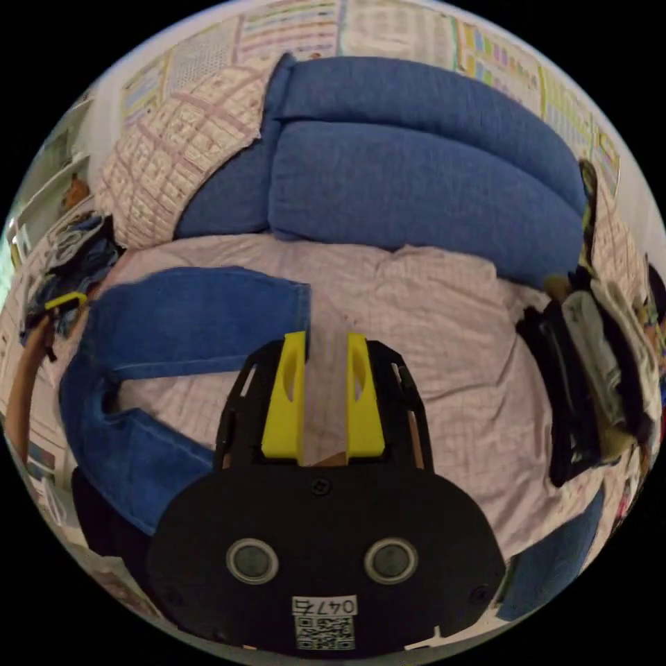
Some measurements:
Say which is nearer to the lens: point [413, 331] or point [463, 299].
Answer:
point [413, 331]
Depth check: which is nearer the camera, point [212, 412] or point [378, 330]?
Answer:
point [212, 412]
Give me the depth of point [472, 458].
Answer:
around 10.3 in
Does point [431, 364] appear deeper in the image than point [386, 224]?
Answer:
no
